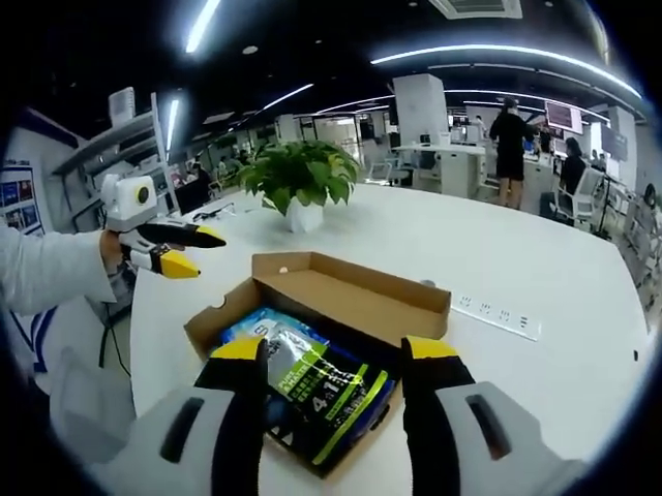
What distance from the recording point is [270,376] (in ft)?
0.670

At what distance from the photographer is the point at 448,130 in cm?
448.3

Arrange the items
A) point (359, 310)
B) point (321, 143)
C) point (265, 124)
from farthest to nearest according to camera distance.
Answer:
point (265, 124) > point (321, 143) > point (359, 310)

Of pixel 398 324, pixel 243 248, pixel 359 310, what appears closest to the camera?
pixel 398 324

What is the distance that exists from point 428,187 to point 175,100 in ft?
17.614

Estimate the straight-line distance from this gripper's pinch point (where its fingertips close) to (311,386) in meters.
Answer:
0.114

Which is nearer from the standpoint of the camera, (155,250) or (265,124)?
(155,250)

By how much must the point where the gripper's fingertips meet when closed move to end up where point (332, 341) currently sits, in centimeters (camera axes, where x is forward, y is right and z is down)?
(12.7, -1.1, 6.7)

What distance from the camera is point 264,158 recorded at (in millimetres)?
548

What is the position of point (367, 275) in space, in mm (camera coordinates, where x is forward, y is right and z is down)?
(390, 64, 57)

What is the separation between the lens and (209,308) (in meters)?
0.294

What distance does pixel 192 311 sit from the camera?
0.422m

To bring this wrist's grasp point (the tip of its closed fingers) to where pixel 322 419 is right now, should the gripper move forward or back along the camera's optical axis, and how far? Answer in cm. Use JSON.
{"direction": "forward", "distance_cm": 3.0}

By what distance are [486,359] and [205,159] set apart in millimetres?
6945

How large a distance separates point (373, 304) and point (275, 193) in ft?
1.267

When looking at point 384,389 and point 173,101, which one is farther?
point 173,101

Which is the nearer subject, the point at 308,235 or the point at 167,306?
the point at 167,306

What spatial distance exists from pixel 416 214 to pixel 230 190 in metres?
5.522

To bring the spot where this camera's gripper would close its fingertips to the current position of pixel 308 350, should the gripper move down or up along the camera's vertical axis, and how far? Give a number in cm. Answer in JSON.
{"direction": "down", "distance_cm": 6.8}

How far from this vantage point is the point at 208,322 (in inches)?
11.56

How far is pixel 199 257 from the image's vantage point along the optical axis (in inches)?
26.68

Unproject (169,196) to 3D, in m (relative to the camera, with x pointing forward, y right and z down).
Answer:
(1.915, -1.842, -0.536)

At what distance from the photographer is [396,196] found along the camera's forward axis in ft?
2.923

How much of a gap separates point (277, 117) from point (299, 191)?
258.26 inches

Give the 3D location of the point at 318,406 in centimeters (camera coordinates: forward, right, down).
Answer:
(16.9, -1.4, 15.9)

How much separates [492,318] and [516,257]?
23.4 centimetres

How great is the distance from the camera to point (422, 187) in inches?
137.50
